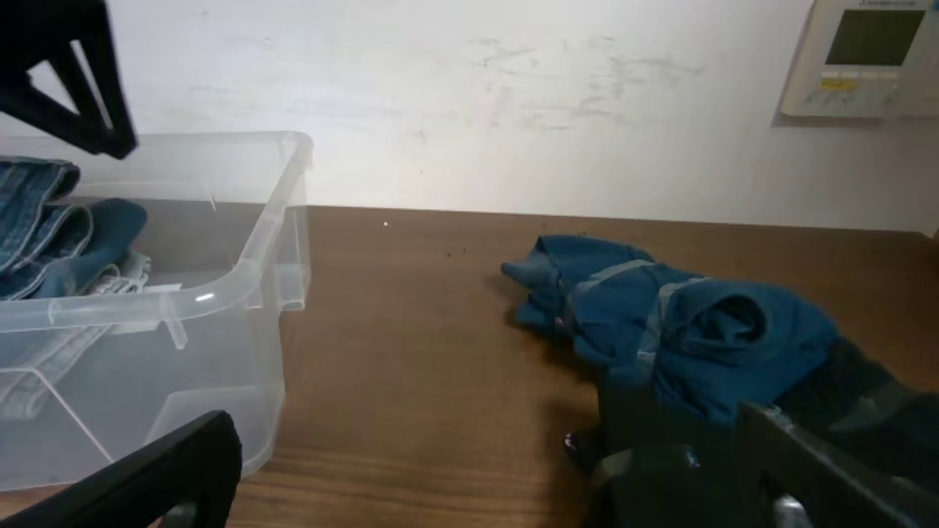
Q: Relative to where the hand is now, is the container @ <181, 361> left or right? Answer in JSON.
A: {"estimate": "left"}
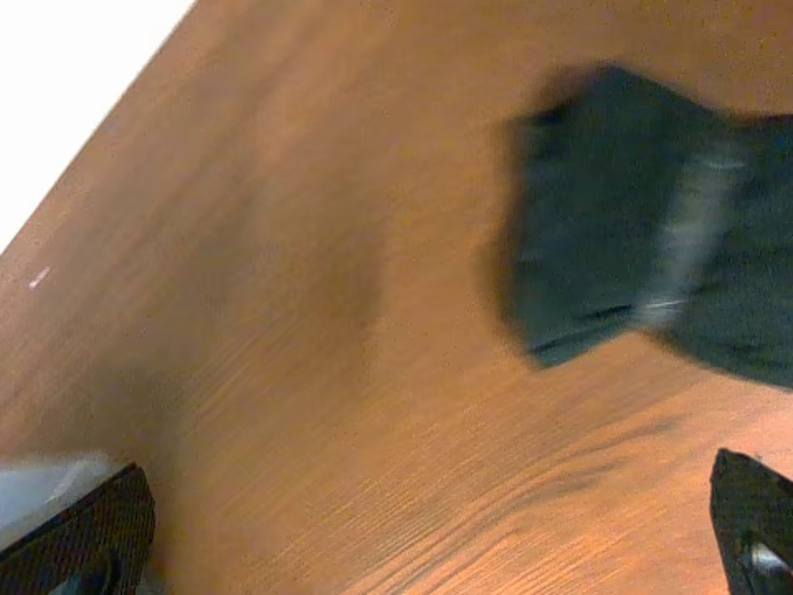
Q: Relative to where the hand is now, is the black garment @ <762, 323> left or right? Answer in JSON.
A: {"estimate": "right"}
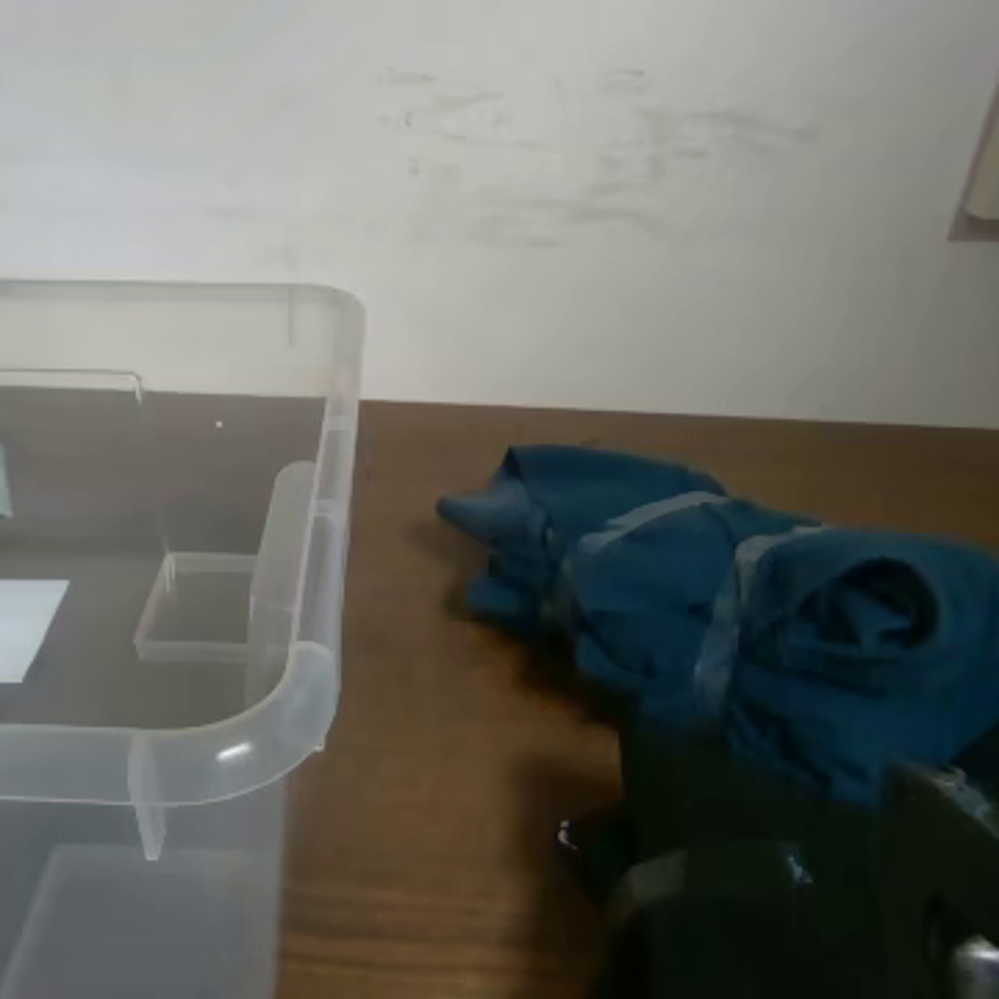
Q: Relative to where the hand is now, is the container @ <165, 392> left or right? Answer in JSON.
A: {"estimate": "left"}
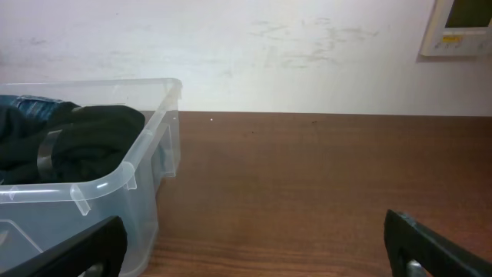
Q: Relative to where the hand is now, is the black garment @ <101, 128> left or right? Answer in JSON.
A: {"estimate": "left"}
